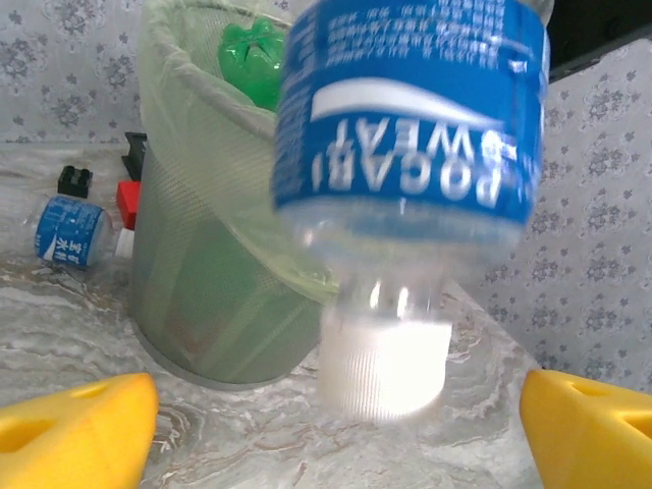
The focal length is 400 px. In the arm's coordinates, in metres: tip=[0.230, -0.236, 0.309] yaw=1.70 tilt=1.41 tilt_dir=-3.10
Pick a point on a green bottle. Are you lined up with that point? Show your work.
Green bottle: at (250, 55)
Where the gripper would land, going straight down: (336, 395)
Error right in the picture ≈ -0.071 m
Error up in the picture ≈ 0.303 m
Picture right, in the arm's axes = (cos(yaw), sin(yaw)) = (cos(1.70), sin(1.70)) = (-0.129, 0.992)
Picture up, in the arm's axes = (-sin(yaw), cos(yaw)) = (-0.992, -0.129)
Move = error right · picture right + error up · picture up = -0.071 · (-0.129, 0.992) + 0.303 · (-0.992, -0.129) = (-0.291, -0.110) m
Target = tip + move = (0.230, -0.236) + (-0.291, -0.110) = (-0.061, -0.346) m
Distance to move = √((-0.291)² + (-0.110)²) = 0.311 m
Lined up (within 0.02 m)? 0.311 ≥ 0.02, so no
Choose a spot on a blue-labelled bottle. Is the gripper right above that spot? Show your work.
Blue-labelled bottle: at (405, 177)
Where the gripper would land, going straight down: (336, 395)
Error right in the picture ≈ -0.011 m (as if seen from straight overhead; perspective puts the point's pixel right of the landing spot)
Error up in the picture ≈ 0.011 m
Picture right, in the arm's axes = (cos(yaw), sin(yaw)) = (cos(1.70), sin(1.70)) = (-0.129, 0.992)
Picture up, in the arm's axes = (-sin(yaw), cos(yaw)) = (-0.992, -0.129)
Move = error right · picture right + error up · picture up = -0.011 · (-0.129, 0.992) + 0.011 · (-0.992, -0.129) = (-0.009, -0.012) m
Target = tip + move = (0.230, -0.236) + (-0.009, -0.012) = (0.221, -0.248) m
Distance to move = √((-0.009)² + (-0.012)²) = 0.015 m
Lined up (within 0.02 m)? 0.015 < 0.02, so yes
